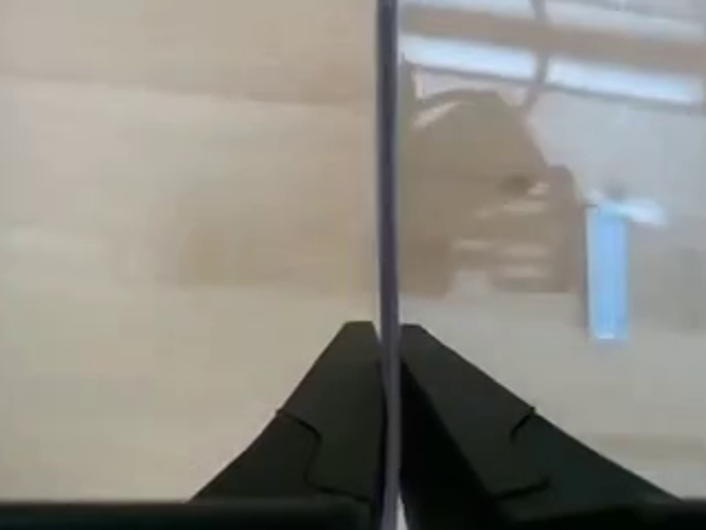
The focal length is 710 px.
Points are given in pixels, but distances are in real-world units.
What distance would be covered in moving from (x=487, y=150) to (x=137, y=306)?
93 millimetres

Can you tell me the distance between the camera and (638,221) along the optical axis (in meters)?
0.170

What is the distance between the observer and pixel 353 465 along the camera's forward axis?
0.064 m

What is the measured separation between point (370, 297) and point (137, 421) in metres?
0.068

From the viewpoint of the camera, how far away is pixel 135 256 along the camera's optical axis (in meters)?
0.173

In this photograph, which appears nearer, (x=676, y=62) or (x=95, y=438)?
(x=676, y=62)

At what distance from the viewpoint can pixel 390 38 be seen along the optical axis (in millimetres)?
161

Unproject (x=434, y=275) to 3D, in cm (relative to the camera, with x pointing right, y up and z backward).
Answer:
(1.9, -0.2, -17.3)

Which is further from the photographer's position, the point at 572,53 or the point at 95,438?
the point at 95,438

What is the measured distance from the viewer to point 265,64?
0.532ft

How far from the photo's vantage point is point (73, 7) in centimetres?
16.0

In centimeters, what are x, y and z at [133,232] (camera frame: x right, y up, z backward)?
(-5.4, 0.8, -17.2)

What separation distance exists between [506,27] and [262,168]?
0.064m

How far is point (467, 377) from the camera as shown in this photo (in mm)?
86

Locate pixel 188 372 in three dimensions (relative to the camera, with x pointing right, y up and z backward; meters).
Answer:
(-0.042, -0.027, -0.180)

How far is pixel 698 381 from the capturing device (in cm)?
17.9

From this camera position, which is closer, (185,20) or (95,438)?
(185,20)

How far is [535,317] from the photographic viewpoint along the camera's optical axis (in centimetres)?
17.6

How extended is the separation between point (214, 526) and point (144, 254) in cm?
14.6

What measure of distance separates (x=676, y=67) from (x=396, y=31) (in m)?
0.064

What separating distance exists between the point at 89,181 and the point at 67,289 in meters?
0.028
